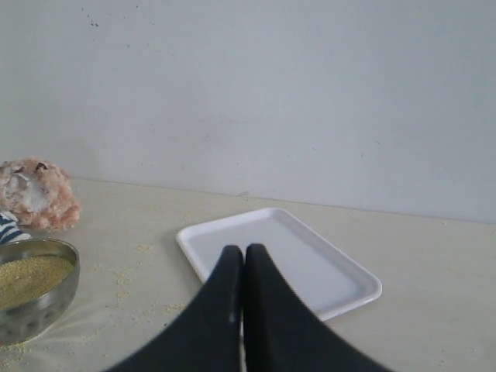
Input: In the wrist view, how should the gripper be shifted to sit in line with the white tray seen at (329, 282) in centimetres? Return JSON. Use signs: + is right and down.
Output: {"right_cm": 11.0, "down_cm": 23.1}
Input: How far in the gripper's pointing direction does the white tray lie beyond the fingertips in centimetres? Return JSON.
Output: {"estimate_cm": 30.3}
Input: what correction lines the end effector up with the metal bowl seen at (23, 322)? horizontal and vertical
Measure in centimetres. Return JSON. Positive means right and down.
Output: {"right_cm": -20.9, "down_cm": 19.2}
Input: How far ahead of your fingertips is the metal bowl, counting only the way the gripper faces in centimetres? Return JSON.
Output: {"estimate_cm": 19.4}
